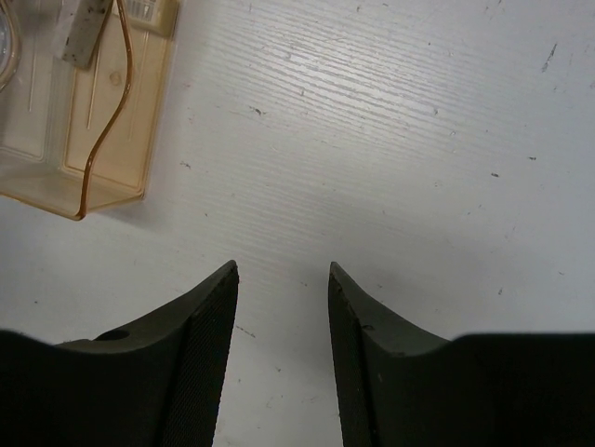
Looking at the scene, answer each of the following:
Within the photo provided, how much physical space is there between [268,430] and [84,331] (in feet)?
0.548

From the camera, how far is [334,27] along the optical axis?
0.216 metres

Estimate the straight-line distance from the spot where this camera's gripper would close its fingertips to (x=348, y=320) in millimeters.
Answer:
60

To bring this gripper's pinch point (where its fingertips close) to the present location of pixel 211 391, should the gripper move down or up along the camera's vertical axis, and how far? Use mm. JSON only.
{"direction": "down", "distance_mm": 31}

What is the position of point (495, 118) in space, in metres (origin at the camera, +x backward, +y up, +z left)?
(-0.210, 0.064, -0.115)

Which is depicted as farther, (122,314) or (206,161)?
(122,314)

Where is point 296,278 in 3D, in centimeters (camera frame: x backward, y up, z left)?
(-25.1, -3.4, 0.1)

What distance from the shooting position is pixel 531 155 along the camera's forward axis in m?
0.211

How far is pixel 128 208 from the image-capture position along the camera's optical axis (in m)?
0.264

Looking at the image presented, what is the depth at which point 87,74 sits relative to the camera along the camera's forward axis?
0.819ft

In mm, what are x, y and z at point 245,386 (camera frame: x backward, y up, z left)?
(-275, -119, 39)

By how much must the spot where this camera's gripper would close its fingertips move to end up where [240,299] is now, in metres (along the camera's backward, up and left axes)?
(-0.112, -0.034, 0.035)

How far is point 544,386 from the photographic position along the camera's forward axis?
3.1cm

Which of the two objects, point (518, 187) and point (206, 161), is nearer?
point (518, 187)

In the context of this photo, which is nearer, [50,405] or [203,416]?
[50,405]

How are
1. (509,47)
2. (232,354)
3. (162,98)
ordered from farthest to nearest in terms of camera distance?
(232,354) > (162,98) > (509,47)

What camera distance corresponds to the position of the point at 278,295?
256mm

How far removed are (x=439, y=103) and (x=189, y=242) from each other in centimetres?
18.8

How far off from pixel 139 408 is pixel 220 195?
19.8 cm

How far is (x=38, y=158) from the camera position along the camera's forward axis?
26.9cm

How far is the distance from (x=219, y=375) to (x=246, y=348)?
154 mm

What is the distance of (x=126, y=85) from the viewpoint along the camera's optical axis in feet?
0.807

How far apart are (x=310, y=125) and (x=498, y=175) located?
118 mm

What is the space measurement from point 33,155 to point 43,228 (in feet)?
0.181

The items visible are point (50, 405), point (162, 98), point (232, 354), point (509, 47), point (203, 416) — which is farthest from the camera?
point (232, 354)

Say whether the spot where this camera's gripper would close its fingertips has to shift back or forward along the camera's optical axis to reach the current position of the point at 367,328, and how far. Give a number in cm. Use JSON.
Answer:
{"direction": "back", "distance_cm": 6.7}

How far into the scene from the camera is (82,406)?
0.048m
